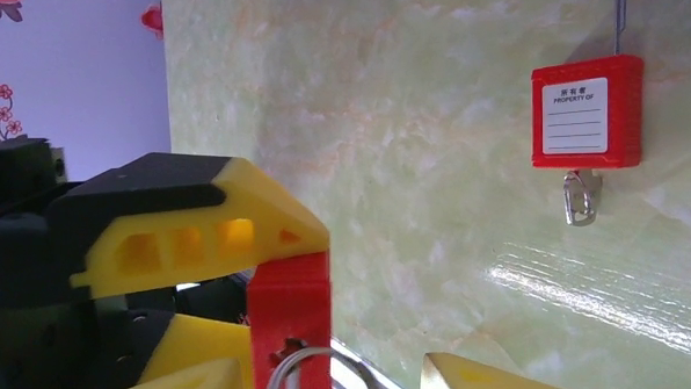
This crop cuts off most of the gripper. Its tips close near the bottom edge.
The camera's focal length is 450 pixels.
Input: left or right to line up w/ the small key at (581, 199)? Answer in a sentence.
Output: With respect to the fingers, the small key at (581, 199) is located on the right.
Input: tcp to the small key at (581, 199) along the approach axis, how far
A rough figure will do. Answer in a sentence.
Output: Moving straight along its axis, the tool tip reaches the level of the small key at (581, 199) after 11 cm.
